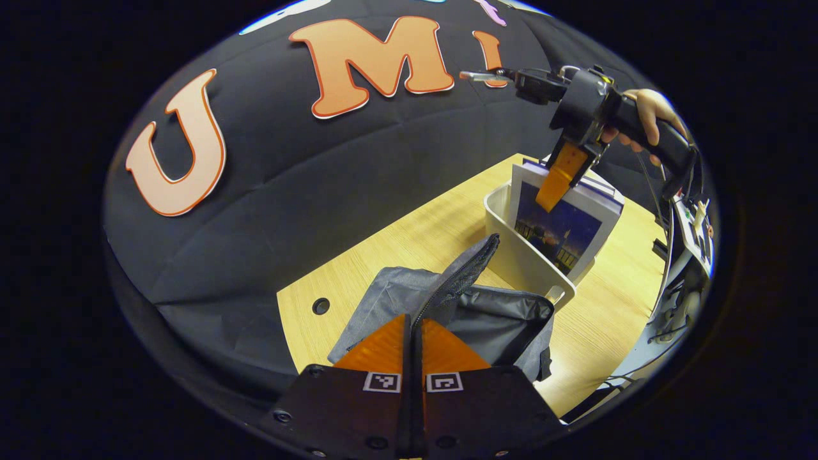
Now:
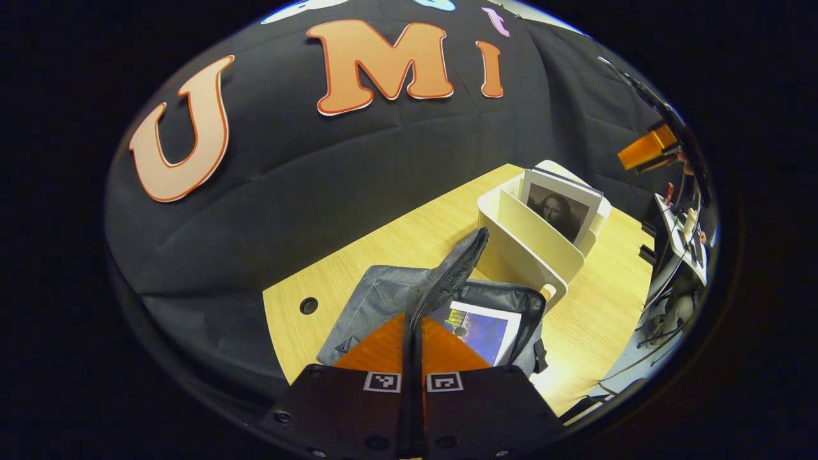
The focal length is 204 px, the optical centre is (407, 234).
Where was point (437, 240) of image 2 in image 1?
[446, 237]
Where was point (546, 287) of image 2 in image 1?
[553, 290]
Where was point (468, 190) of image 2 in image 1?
[477, 183]
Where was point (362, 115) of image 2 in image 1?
[360, 115]
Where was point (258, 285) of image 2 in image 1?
[271, 288]
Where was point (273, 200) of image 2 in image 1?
[278, 207]
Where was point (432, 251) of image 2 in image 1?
[442, 248]
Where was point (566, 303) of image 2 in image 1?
[576, 302]
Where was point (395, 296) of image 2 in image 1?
[405, 300]
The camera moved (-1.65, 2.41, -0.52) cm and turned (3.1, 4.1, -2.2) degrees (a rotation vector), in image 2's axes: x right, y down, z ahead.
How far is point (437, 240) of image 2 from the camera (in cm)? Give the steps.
Same point in image 1: (446, 237)
Lens distortion: small
Corrected for the turn = (446, 237) rotated by (-3.1, -4.1, 2.2) degrees = (431, 249)
Disparity in y = 249 - 240 = 9 px, too small to triangulate
Depth by eye ~ 55.1 cm
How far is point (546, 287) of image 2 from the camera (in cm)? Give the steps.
Same point in image 1: (553, 290)
Lens distortion: too large to triangulate
Depth by eye ~ 26.9 cm
